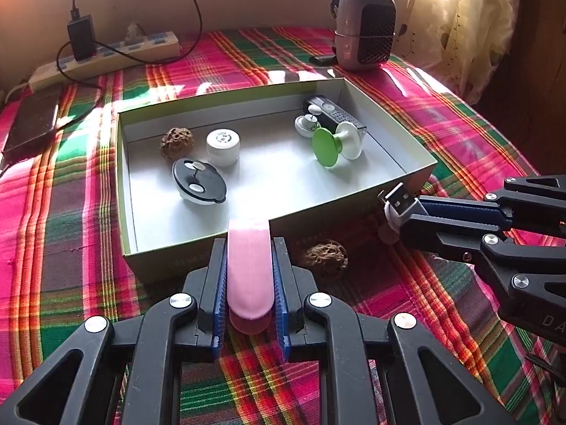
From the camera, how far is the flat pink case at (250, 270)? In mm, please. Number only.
100
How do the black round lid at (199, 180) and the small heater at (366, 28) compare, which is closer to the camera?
black round lid
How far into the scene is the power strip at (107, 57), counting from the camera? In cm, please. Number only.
35.7
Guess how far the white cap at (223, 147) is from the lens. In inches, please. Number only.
8.6
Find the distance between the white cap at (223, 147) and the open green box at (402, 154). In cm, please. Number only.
16.5
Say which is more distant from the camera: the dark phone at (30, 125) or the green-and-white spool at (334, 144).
dark phone
